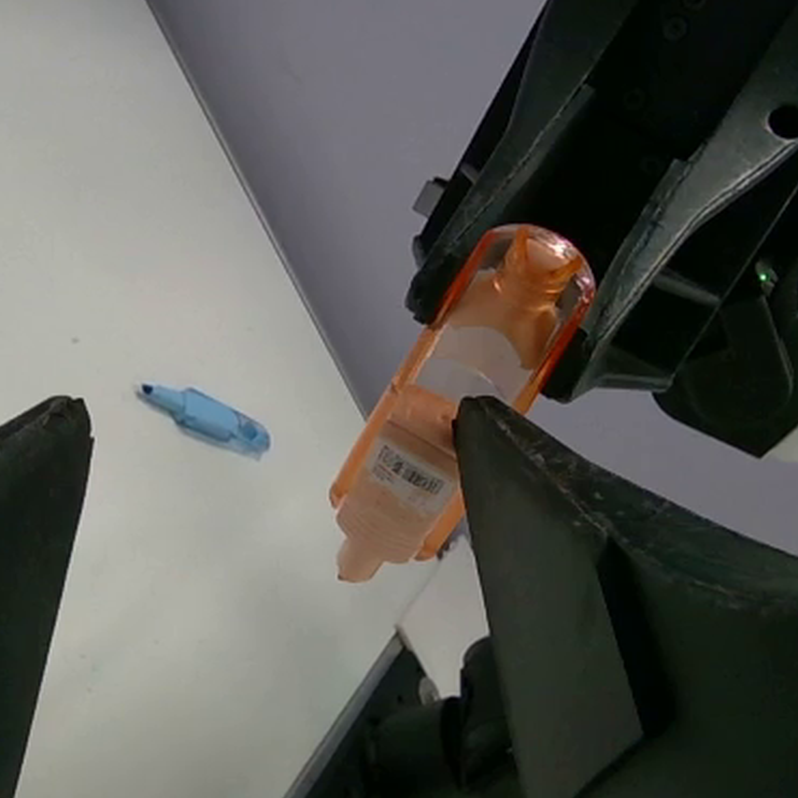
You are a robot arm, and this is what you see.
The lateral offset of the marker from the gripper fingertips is 0.060 meters to the left.
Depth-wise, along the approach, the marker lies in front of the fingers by 0.212 meters.
